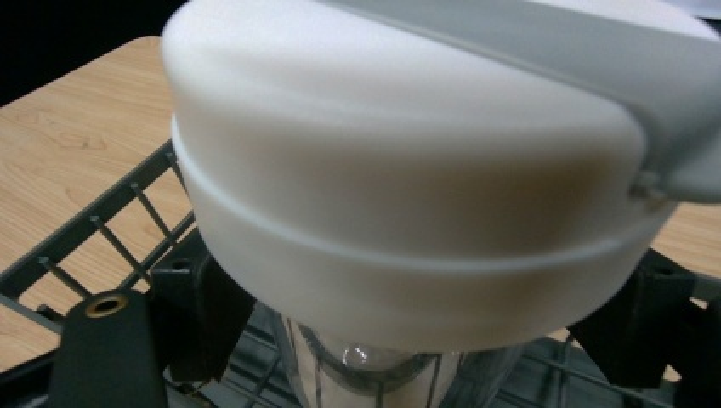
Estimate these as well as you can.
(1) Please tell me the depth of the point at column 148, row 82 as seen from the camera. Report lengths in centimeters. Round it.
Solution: 41 centimeters
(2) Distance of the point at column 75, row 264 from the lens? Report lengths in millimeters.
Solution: 244 millimeters
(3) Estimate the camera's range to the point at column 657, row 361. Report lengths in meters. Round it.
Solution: 0.07 meters
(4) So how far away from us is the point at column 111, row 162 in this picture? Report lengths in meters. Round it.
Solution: 0.32 meters
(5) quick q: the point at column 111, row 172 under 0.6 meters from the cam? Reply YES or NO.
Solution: YES
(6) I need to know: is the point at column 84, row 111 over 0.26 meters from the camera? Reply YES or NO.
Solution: YES
